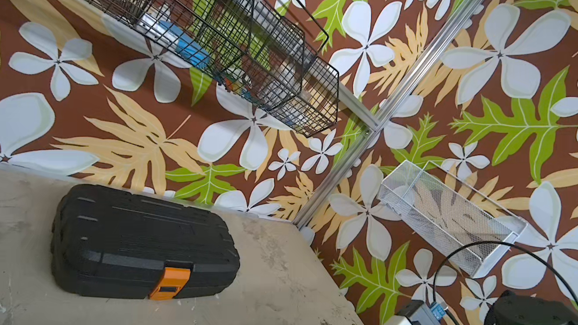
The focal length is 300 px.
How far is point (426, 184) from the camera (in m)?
0.771
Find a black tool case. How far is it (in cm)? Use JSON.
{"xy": [124, 236], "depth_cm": 36.6}
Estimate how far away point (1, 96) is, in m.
0.397
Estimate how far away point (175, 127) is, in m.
0.558
